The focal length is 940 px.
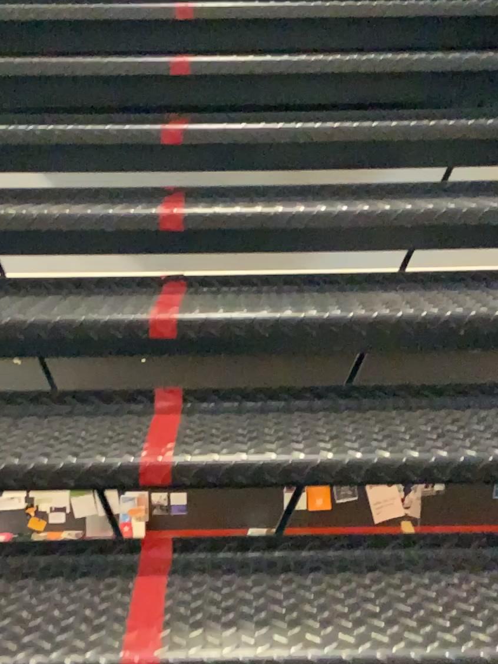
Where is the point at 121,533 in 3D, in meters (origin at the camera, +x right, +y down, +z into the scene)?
(-0.19, 0.30, 1.39)

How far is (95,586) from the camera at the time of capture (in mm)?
1370

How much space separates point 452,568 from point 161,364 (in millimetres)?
662

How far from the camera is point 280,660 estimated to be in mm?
1168

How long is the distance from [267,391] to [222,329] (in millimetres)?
140

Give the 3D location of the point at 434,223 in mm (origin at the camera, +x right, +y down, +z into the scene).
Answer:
(417, -242, 2119)

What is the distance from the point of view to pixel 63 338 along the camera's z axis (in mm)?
1713

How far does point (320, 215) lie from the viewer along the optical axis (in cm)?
215

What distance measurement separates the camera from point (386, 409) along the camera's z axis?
5.40 ft

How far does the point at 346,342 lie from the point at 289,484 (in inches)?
15.9

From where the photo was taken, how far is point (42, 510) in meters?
1.41

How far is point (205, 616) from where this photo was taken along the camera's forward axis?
1.26m

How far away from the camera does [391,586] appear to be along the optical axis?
1350 millimetres

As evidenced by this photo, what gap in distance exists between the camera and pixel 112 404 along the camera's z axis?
5.54 ft

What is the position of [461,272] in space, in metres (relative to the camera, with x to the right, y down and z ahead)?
(0.45, -0.12, 1.98)
